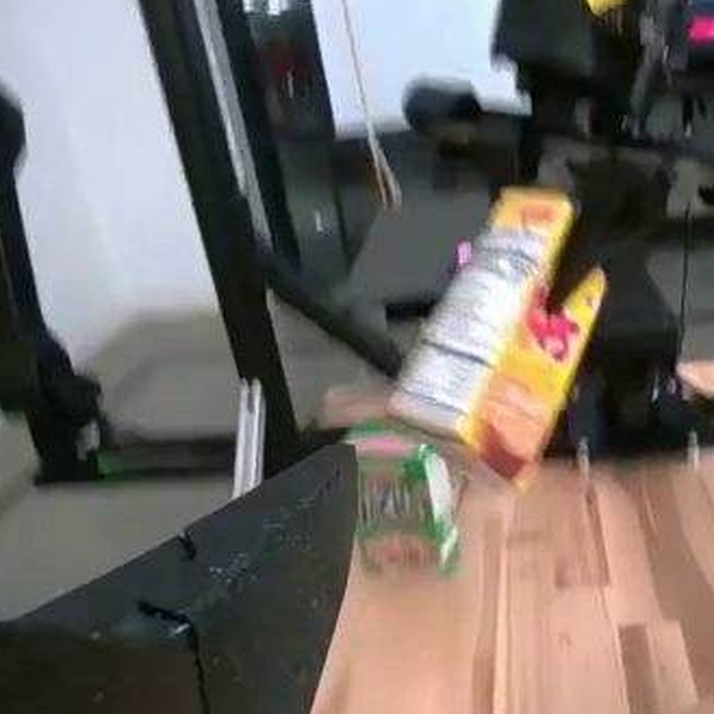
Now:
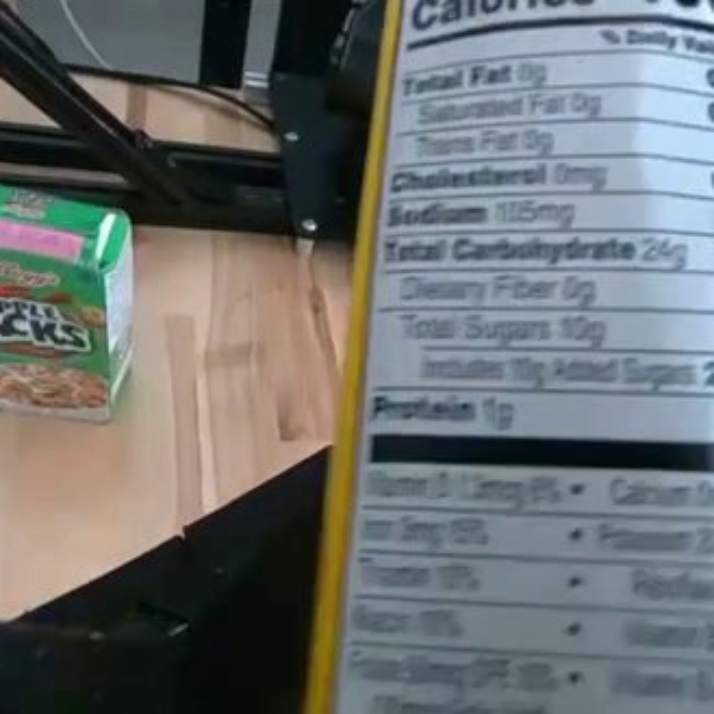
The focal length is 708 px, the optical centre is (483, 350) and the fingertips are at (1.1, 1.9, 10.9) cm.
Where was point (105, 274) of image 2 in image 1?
[425, 462]
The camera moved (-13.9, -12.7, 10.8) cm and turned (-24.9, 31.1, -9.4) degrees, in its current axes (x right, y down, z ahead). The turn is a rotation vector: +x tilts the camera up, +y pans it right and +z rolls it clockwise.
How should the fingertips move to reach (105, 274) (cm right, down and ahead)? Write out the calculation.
Same point in image 1: (425, 462)
Lens distortion: small
With the camera's turn undone = (425, 462) rotated by (24.9, -31.1, 9.4) degrees = (-38, 76)
Disparity in y = 76 - 274 = -198 px
Pixels from centre = 76 - 350 = -274 px
Depth = (focal length · move down - pixels from centre · move ahead) / disparity = (708 · (-12.7) - (-274) · 10.8) / (-198) = (-8991.6 - (-2959.2)) / (-198) = -6032.4 / (-198) = 30.5 cm
Right of the camera = (x - centre x) · depth / focal length = (105 - 483) · 30.5 / 708 = -16.3 cm
Down from the camera = (y - centre y) · depth / focal length = (274 - 350) · 30.5 / 708 = -3.3 cm
From the fingertips = (right, down, depth) - fingertips = (-16.3, -3.3, 30.5) - (1.1, 1.9, 10.9) = (-17.4, -5.2, 19.6) cm
Would closing now pinch that exact spot? no
